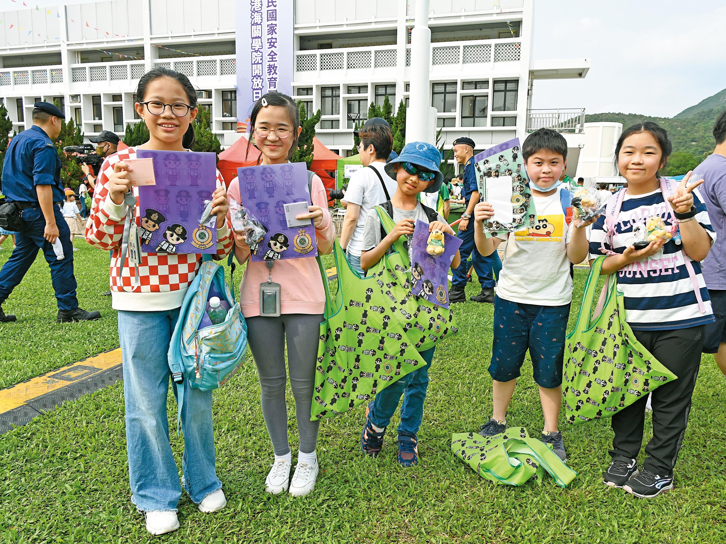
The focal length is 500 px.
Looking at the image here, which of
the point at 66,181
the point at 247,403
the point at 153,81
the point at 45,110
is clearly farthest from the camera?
the point at 66,181

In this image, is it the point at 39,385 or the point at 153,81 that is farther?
the point at 39,385

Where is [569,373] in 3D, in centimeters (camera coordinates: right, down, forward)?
(114, 56, 272)

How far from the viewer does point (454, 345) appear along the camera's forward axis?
4.92 metres

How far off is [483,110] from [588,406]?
26326 mm

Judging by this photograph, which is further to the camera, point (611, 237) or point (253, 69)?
point (253, 69)

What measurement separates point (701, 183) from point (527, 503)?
176cm

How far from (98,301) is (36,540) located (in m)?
4.81

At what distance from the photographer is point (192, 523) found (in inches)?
91.0

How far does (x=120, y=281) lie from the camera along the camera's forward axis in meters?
2.16

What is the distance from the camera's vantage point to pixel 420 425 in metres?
3.21

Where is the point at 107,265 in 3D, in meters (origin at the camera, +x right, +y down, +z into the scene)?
(-4.77, -0.12, 9.34)

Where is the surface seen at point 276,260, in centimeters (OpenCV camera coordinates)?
(-42, -6, 240)

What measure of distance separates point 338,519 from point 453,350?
2.63m

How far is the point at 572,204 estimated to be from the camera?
2.46 metres

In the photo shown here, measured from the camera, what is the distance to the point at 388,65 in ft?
88.6

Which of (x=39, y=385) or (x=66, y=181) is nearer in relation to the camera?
(x=39, y=385)

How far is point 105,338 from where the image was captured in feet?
16.3

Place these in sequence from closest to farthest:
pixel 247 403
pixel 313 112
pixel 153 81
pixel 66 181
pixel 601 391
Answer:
pixel 153 81 → pixel 601 391 → pixel 247 403 → pixel 66 181 → pixel 313 112

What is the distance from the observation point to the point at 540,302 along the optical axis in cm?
280

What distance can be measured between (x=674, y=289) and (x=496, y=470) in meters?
1.31

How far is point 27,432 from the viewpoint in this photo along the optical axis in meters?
3.11

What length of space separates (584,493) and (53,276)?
5432 mm
